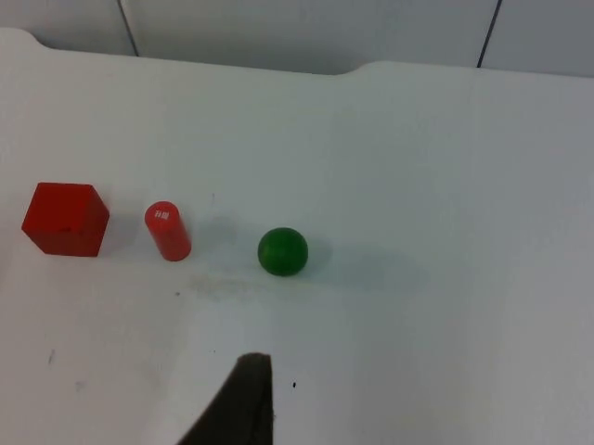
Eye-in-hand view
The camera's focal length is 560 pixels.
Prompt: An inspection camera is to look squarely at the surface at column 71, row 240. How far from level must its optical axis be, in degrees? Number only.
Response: 4

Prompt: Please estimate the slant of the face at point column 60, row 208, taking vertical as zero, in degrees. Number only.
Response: 89

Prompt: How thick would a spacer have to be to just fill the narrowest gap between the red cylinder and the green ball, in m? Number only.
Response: 0.065

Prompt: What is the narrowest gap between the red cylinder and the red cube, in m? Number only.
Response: 0.056

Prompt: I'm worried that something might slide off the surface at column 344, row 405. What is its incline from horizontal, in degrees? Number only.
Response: 0

